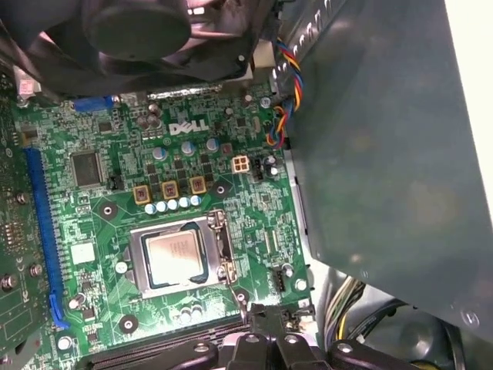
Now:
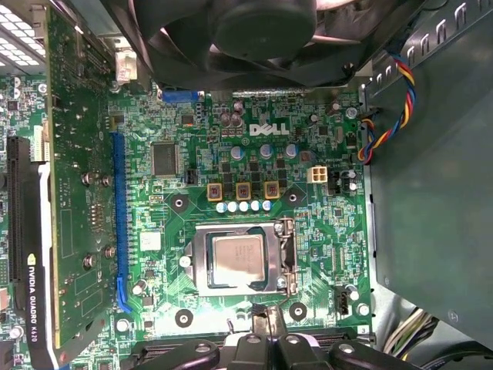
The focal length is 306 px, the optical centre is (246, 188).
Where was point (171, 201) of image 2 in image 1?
[99, 210]
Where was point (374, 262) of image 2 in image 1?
[307, 239]
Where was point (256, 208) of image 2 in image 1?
[185, 204]
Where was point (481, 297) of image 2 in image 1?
[378, 252]
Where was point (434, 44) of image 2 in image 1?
[316, 31]
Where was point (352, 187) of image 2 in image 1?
[273, 172]
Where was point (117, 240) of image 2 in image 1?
[45, 257]
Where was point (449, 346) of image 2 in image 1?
[383, 304]
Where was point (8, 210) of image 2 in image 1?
out of view
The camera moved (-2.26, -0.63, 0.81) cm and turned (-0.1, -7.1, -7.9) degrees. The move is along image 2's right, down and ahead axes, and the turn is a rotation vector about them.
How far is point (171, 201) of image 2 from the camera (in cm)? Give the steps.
Match in image 1: (99, 210)
Lens distortion: small
With the camera's turn undone = (99, 210) rotated by (0.1, 7.1, 7.9) degrees = (142, 192)
Disparity in x = 142 - 171 = -29 px
Pixels from centre = 142 - 246 = -104 px
Depth = (focal length · move right - pixels from centre · move ahead) / disparity = (306 · (-2.26) - (-104) · 0.81) / (-29) = (-691.56 - (-84.24)) / (-29) = -607.32 / (-29) = 20.9 cm
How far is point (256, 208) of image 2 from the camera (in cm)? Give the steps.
Match in image 1: (185, 204)
Lens distortion: small
With the camera's turn undone = (185, 204) rotated by (0.1, 7.1, 7.9) degrees = (222, 197)
Disparity in x = 222 - 256 = -34 px
Pixels from centre = 222 - 246 = -24 px
Depth = (focal length · move right - pixels from centre · move ahead) / disparity = (306 · (-2.26) - (-24) · 0.81) / (-34) = (-691.56 - (-19.44)) / (-34) = -672.12 / (-34) = 19.8 cm
